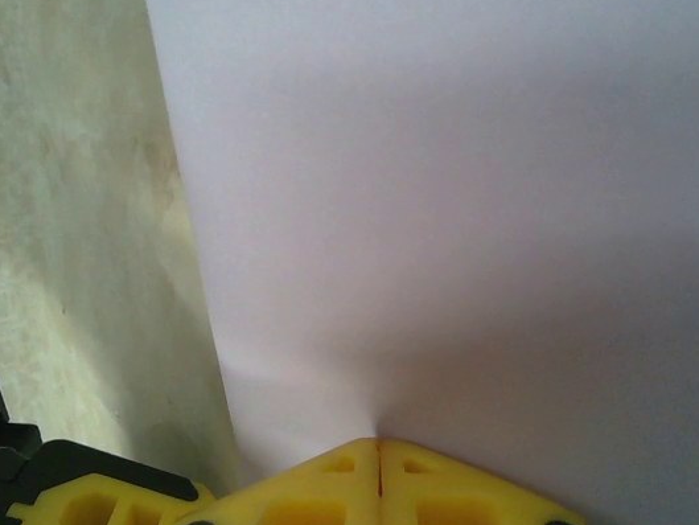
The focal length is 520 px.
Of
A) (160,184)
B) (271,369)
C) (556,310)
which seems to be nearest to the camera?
(556,310)

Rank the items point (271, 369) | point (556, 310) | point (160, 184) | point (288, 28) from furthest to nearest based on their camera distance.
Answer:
point (160, 184) > point (271, 369) > point (288, 28) > point (556, 310)

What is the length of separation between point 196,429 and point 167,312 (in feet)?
0.113

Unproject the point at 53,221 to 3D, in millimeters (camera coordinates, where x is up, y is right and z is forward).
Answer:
(17, -122, 220)

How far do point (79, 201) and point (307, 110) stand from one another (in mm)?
142

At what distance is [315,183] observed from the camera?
8.8 cm

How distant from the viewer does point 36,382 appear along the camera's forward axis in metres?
0.276

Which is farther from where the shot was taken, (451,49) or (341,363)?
(341,363)

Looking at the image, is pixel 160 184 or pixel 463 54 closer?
pixel 463 54

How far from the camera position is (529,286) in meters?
0.066

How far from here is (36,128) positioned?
0.221 meters

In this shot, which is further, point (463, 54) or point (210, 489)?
point (210, 489)

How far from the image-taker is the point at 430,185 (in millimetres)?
73

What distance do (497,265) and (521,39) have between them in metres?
0.028

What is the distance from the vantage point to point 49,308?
0.241 m

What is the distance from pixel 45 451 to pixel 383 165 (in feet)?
0.364

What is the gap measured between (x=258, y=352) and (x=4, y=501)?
0.211 feet

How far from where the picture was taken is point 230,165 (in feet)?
0.340

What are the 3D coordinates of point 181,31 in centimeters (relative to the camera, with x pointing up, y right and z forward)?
(4.7, -3.4, 10.8)

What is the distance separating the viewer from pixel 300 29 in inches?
3.31

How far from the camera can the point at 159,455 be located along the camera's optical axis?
172mm

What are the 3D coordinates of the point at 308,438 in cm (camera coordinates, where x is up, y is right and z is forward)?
(-3.6, -0.8, 10.5)

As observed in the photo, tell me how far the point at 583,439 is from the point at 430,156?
4.3 centimetres
